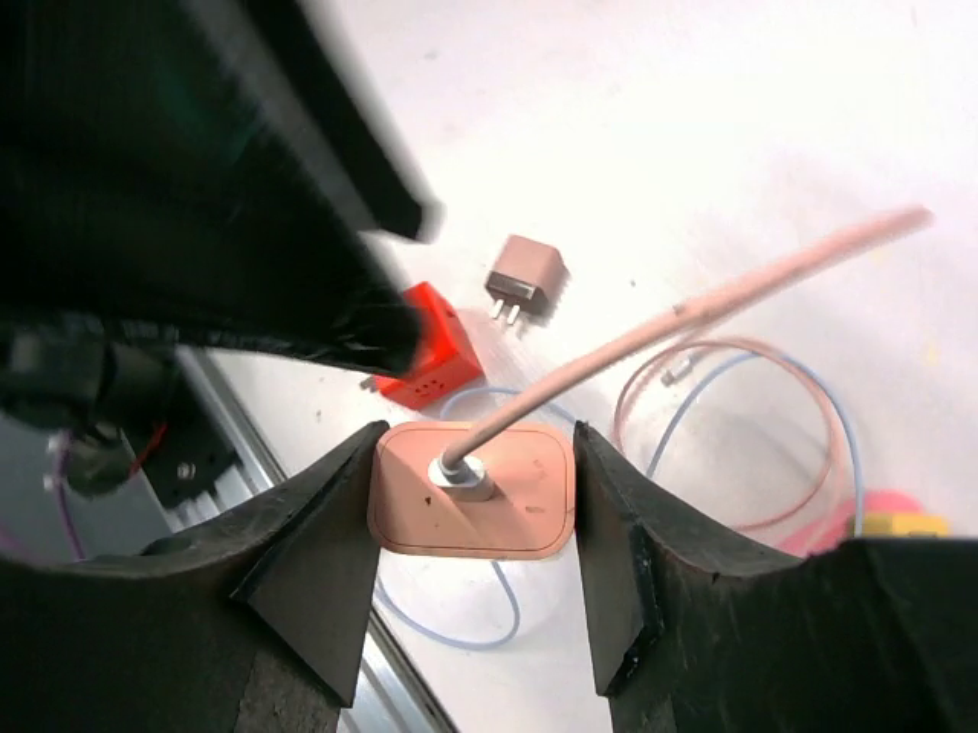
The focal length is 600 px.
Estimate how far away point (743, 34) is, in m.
0.44
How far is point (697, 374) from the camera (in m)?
0.39
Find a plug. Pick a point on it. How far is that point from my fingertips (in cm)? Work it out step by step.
Where the fingertips would meet: at (479, 437), depth ~ 14.9 cm
Plug: at (527, 275), depth ~ 41.0 cm
Forward = object depth - fingertip depth = 41.0 - 14.9 = 26.1 cm
Right of the fingertips ~ 2.4 cm
Down from the fingertips ~ -7.8 cm
Distance = sqrt(forward**2 + right**2 + down**2) = sqrt(26.1**2 + 2.4**2 + (-7.8)**2) = 27.3 cm
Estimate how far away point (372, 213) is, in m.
0.20
